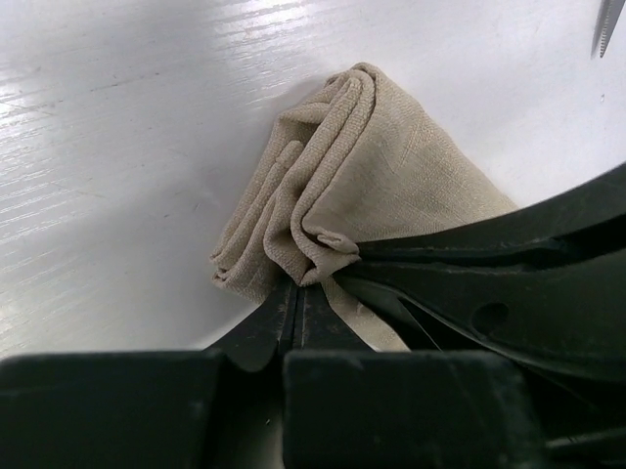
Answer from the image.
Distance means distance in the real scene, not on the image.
distance pixel column 592, row 365 to pixel column 473, row 106: 6.3 in.
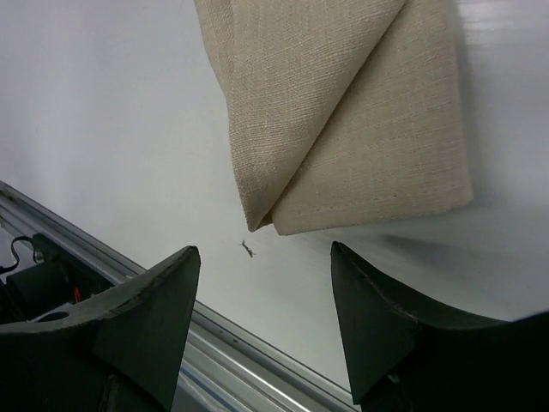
distance pixel column 217, row 320 to pixel column 123, row 139: 6.3 in.
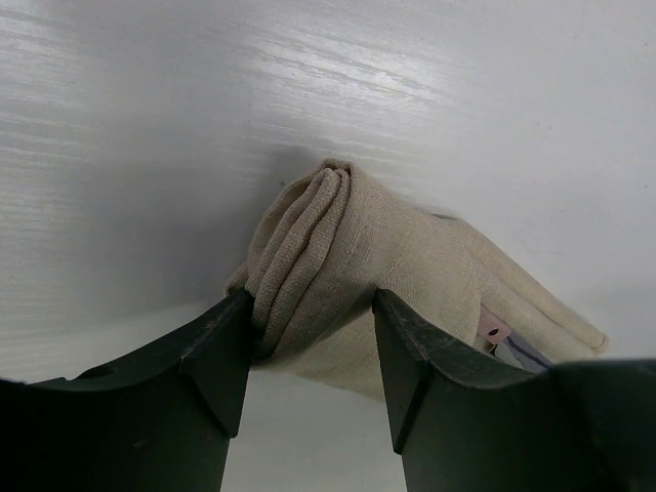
distance pixel column 142, row 187 to pixel column 391, row 180: 3.6 in.
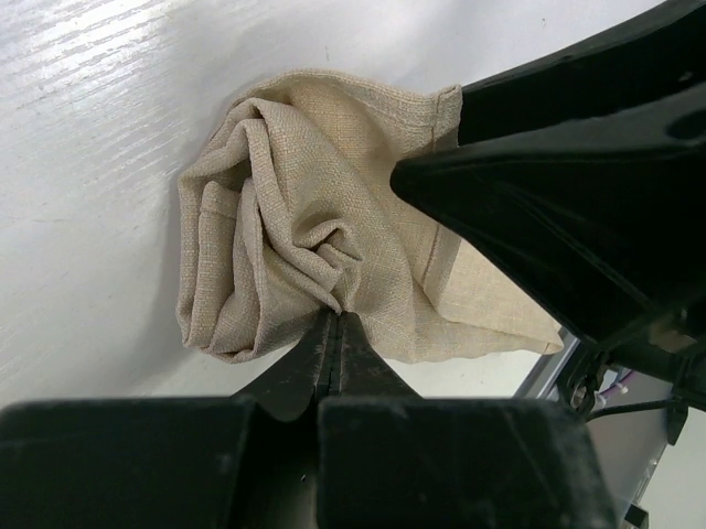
distance pixel column 417, row 38 to pixel column 404, row 138: 3.7 in.
